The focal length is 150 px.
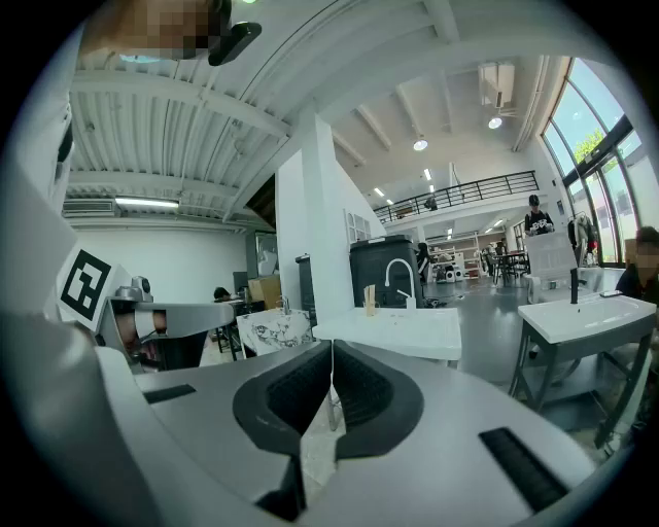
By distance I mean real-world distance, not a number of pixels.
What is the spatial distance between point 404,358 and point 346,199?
311.6 cm

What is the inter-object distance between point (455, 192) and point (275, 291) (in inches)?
250.00

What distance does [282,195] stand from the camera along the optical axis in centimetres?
195.7

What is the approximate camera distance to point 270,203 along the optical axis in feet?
9.734

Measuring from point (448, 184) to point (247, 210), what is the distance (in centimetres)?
654.3

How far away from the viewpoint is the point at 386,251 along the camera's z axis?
1.181 meters

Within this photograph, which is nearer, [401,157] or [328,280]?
[328,280]

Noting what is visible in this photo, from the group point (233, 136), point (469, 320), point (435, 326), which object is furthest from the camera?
point (469, 320)

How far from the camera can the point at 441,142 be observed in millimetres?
4041

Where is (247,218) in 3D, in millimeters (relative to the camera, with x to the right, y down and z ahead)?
(-2156, -1193, 3597)

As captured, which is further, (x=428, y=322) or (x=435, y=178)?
(x=435, y=178)

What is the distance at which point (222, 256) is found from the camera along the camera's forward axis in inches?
144.67

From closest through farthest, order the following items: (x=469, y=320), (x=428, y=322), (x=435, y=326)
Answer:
1. (x=435, y=326)
2. (x=428, y=322)
3. (x=469, y=320)

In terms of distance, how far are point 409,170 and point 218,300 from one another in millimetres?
7066

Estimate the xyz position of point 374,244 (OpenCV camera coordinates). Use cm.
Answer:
(32.7, -16.4, 118.6)

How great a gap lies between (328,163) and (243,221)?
128.85 inches

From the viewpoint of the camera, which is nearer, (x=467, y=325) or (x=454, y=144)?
(x=467, y=325)

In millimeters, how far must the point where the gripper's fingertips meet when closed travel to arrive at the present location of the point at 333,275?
1010

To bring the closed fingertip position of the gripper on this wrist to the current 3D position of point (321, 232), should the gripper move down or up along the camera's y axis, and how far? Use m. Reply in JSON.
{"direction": "up", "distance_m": 0.302}

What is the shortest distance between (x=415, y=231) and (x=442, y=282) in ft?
7.119

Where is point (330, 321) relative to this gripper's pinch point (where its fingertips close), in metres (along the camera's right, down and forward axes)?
(-0.008, 0.299, 0.836)

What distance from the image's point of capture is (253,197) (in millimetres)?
2752

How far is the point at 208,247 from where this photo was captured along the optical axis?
342.1 cm

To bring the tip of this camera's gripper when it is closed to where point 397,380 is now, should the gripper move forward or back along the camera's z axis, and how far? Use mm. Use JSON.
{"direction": "back", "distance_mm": 50}

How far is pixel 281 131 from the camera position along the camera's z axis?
138.8 cm

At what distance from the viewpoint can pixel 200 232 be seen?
329.4 cm

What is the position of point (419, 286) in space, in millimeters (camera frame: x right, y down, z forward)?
(689, 167, 1133)
